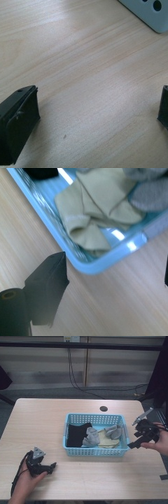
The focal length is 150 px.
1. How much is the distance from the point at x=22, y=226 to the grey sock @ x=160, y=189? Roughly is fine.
195 millimeters
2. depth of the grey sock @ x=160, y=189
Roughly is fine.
167 millimeters
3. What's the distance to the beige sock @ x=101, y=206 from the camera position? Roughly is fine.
195 millimeters
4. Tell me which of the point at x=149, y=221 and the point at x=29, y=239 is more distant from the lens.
the point at x=29, y=239
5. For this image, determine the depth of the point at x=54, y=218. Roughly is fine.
179 millimeters
